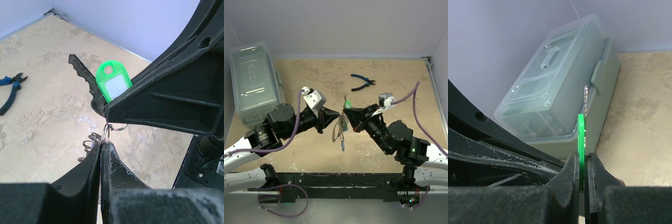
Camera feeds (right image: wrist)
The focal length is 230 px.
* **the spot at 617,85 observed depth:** 73.9 cm
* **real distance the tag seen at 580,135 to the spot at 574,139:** 39.3 cm
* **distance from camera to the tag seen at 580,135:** 12.4 cm
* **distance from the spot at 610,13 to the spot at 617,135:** 47.0 cm
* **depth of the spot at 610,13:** 79.9 cm
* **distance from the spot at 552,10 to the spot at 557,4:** 3.8 cm
